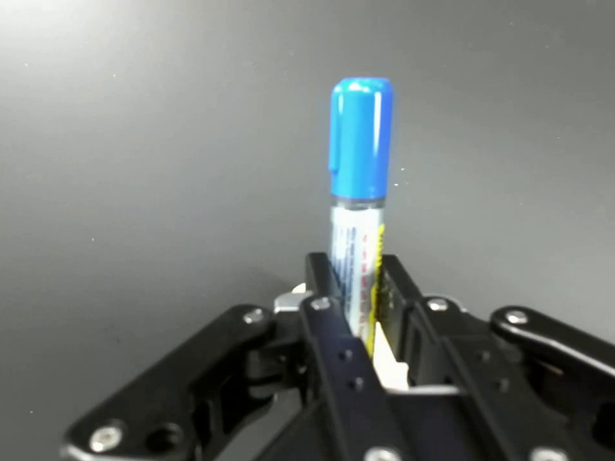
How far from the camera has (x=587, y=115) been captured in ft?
1.27

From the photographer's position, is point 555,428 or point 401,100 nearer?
point 555,428

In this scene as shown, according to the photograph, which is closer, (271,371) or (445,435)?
(445,435)

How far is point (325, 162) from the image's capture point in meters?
0.37

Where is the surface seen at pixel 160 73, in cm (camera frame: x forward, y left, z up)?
(36.2, 11.6, 12.4)

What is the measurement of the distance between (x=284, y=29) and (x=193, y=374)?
33.1cm

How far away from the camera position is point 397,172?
376mm

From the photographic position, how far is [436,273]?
1.241ft

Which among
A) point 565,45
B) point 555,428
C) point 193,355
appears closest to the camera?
point 555,428

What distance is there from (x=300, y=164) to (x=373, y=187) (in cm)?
22.4

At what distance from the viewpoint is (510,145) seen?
0.38m

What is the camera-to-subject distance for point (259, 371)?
118 mm

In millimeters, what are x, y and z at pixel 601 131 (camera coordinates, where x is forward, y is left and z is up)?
(388, -229, 77)

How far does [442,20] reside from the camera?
0.38 meters

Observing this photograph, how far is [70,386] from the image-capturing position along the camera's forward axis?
35.6 cm

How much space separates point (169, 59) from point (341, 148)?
0.875 feet

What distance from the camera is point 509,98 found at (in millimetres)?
382

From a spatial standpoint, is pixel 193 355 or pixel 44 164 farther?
pixel 44 164

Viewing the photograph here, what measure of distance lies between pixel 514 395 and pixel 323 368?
0.04 meters

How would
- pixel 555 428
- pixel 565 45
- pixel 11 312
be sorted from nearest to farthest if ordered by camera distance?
pixel 555 428 < pixel 11 312 < pixel 565 45

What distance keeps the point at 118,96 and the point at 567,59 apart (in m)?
0.35

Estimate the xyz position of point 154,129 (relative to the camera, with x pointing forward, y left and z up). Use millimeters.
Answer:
(362, 121, 80)

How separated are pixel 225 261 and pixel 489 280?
0.681ft
